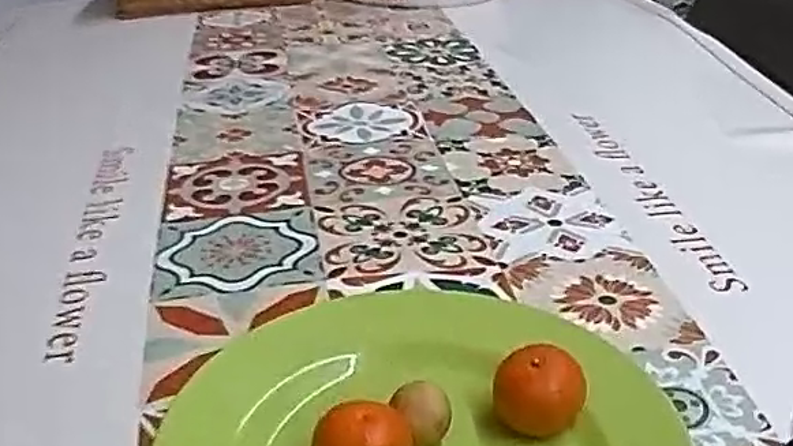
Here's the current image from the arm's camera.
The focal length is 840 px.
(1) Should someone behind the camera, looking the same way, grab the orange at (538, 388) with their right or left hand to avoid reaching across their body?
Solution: Right.
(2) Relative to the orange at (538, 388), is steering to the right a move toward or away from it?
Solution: Toward.
